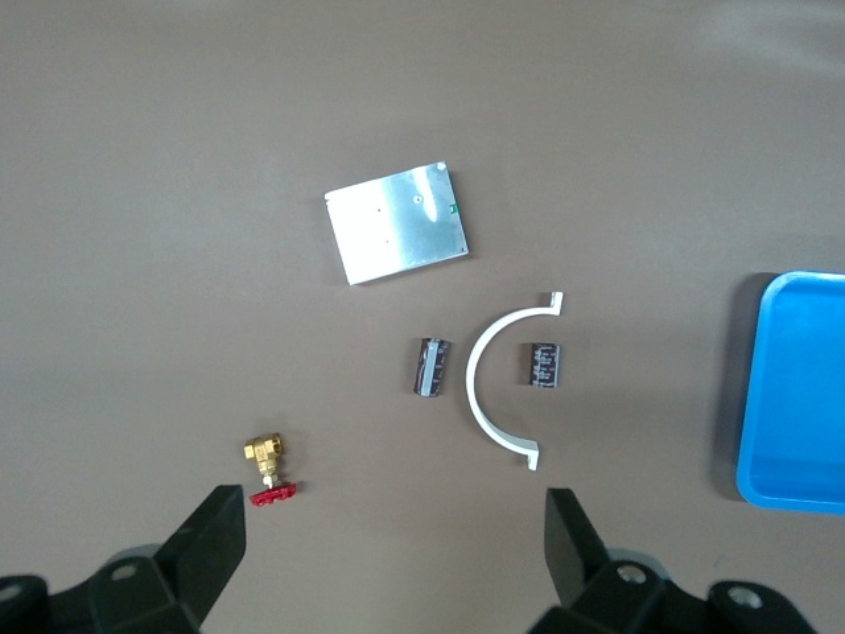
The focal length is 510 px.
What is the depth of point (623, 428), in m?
0.588
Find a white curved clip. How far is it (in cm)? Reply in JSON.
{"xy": [520, 445], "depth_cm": 56.8}
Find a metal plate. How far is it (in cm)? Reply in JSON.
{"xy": [398, 223], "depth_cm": 53.5}
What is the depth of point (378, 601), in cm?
61.2
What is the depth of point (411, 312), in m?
0.581
